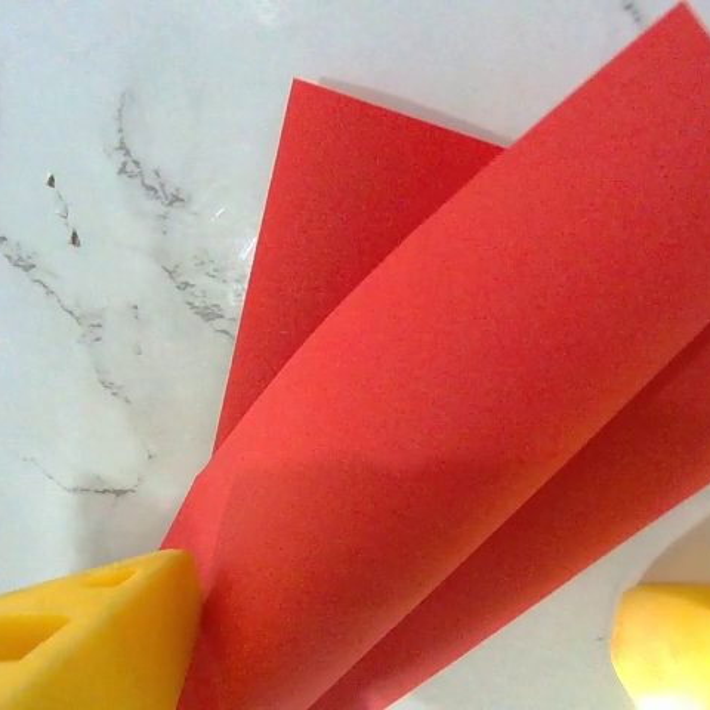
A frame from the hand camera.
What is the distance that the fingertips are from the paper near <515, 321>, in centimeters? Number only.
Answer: 5.3
